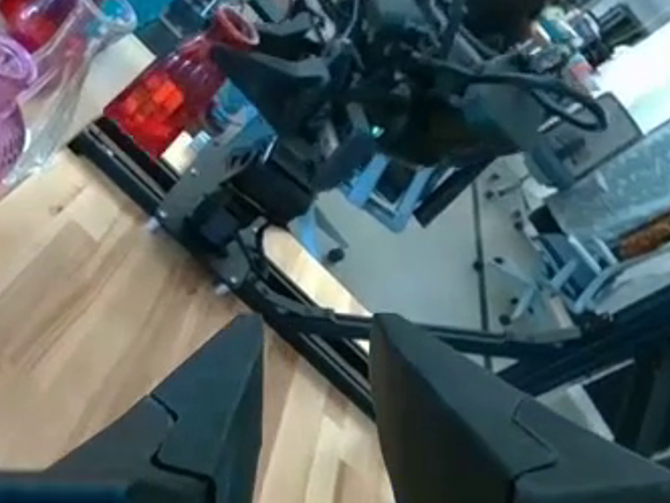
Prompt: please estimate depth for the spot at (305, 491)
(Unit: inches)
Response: About 26.3in

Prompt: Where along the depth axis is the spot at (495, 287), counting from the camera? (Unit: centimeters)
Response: About 459.5cm

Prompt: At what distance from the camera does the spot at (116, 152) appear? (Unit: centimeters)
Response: About 70.0cm

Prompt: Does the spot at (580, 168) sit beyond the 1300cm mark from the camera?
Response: No

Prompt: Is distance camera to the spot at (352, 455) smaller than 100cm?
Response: Yes

